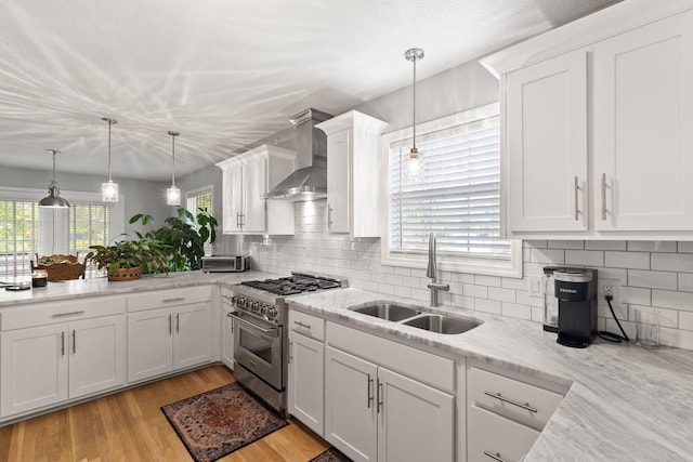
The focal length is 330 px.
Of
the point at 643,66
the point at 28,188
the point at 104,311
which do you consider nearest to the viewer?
the point at 643,66

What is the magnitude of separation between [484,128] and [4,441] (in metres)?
3.94

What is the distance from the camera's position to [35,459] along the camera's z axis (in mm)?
2152

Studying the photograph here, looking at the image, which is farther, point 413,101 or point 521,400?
point 413,101

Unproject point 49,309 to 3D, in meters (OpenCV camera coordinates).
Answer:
(-2.36, 0.63, 2.62)

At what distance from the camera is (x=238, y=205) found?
4.01 metres

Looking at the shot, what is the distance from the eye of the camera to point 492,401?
144 cm

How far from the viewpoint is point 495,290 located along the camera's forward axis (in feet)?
6.84

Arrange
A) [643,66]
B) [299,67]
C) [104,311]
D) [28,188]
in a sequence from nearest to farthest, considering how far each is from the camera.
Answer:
[643,66], [299,67], [104,311], [28,188]

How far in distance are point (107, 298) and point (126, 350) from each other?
0.51 metres

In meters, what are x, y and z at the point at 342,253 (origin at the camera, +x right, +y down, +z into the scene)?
(-0.04, 0.22, 3.12)

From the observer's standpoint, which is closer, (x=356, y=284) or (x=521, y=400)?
(x=521, y=400)

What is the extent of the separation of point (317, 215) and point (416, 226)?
1.21m

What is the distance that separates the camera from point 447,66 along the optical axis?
7.50 ft

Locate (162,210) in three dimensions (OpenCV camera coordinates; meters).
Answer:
(-4.03, -0.45, 7.26)

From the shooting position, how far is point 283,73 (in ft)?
7.86

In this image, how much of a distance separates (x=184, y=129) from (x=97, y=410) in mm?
2808

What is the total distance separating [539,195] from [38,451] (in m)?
3.50

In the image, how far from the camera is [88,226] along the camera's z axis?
6438 mm

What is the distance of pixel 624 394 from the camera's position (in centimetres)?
111

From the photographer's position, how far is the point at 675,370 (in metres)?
1.28

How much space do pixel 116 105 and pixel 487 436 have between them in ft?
12.2
